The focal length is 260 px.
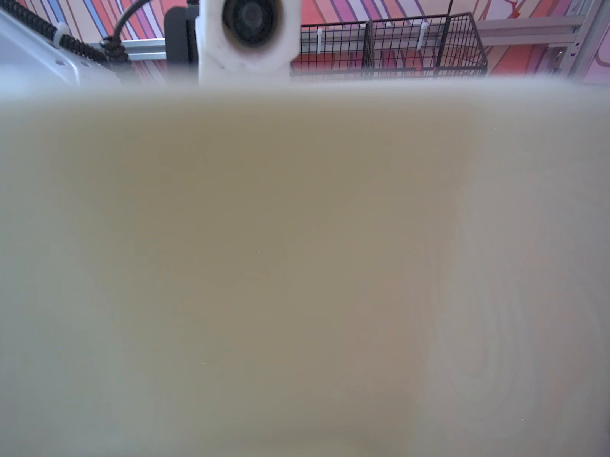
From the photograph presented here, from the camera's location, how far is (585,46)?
1.508ft

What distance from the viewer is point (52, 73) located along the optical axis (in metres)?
0.19

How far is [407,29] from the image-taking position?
0.45 metres

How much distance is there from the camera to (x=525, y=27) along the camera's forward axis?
46.5 centimetres

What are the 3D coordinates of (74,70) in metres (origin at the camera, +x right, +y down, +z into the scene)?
(-0.189, -0.121, 0.193)

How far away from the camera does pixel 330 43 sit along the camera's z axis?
1.500 ft

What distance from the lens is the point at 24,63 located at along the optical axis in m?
0.18

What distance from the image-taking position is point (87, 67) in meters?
0.20

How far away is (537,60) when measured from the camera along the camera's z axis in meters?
0.48

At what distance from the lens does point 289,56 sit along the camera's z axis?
11.6 centimetres
